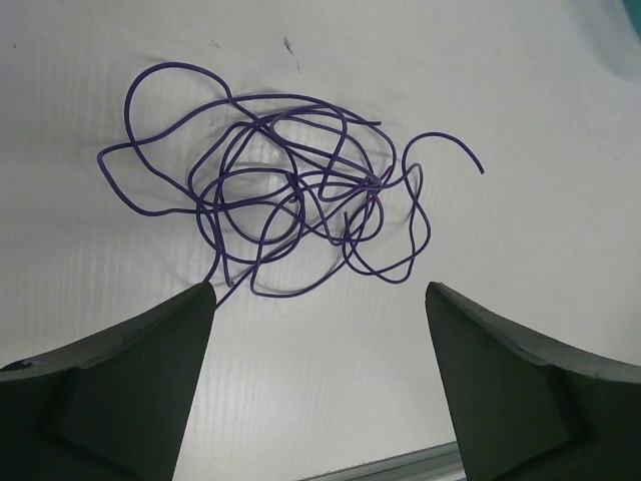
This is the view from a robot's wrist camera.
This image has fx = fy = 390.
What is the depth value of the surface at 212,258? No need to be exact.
Its depth is about 20 centimeters.
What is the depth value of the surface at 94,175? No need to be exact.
Its depth is about 16 centimeters.
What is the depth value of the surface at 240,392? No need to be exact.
Its depth is about 23 centimeters.
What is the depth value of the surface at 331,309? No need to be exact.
Its depth is about 24 centimeters.
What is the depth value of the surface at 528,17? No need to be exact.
Its depth is about 24 centimeters.
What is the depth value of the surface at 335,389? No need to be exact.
Its depth is about 26 centimeters.
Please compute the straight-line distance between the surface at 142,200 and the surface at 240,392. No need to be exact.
12 centimeters
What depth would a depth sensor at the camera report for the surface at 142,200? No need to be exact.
Maybe 18 centimeters.
